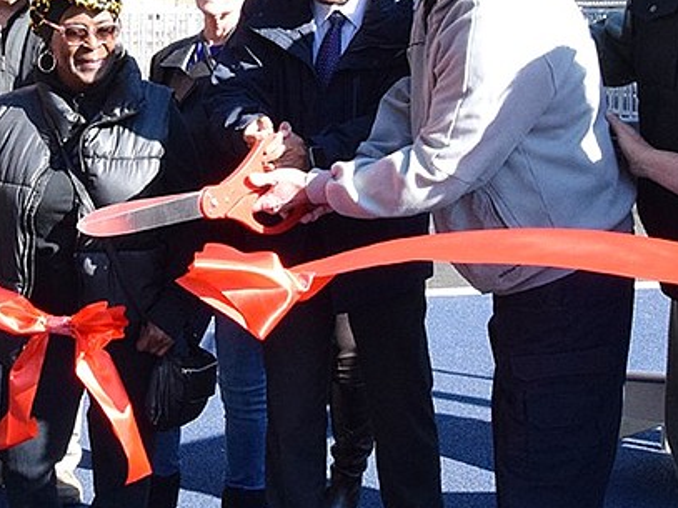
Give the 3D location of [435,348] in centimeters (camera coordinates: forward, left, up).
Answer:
(844, -50, -49)

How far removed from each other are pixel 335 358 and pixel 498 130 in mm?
1574

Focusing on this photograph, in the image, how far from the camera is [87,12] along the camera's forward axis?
4.26m

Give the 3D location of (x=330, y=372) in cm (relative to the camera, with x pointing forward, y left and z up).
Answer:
(462, 3, -34)

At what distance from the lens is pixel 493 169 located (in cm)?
373

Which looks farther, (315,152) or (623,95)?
(623,95)

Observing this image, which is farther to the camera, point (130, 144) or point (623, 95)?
point (623, 95)

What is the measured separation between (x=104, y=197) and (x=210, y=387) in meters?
0.63

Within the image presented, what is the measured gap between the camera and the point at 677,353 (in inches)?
160

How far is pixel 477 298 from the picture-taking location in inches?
391

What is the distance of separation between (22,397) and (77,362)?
220mm

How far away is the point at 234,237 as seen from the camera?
175 inches

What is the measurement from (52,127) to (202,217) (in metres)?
0.51

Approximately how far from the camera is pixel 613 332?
3933 millimetres

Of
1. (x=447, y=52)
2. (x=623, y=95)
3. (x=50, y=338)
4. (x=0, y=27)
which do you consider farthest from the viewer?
(x=623, y=95)

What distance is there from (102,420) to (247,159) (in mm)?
892

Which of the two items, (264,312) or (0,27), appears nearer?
(264,312)

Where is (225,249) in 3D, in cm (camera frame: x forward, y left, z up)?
(391, 28, 1)

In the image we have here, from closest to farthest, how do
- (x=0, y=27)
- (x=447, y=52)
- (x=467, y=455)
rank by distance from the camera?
(x=447, y=52), (x=0, y=27), (x=467, y=455)

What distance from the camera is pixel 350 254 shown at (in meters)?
3.87

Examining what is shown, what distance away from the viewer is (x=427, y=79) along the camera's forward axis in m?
3.90

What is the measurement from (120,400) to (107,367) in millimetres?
96

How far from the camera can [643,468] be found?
20.5 feet
